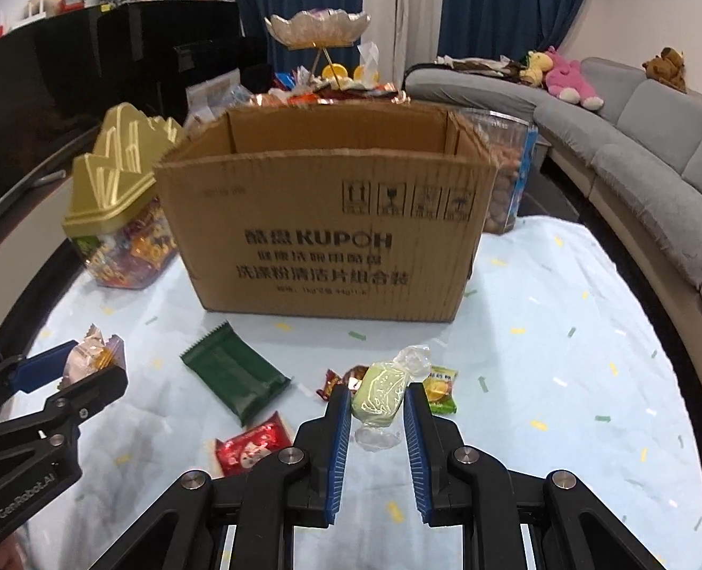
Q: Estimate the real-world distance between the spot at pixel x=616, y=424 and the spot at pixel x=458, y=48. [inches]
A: 106.3 inches
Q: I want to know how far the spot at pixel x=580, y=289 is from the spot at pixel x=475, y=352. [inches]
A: 6.8 inches
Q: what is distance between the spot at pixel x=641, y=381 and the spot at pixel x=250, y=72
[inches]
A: 96.3 inches
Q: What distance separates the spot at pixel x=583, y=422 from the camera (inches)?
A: 7.7 inches
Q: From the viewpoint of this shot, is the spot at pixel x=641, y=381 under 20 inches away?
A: Yep
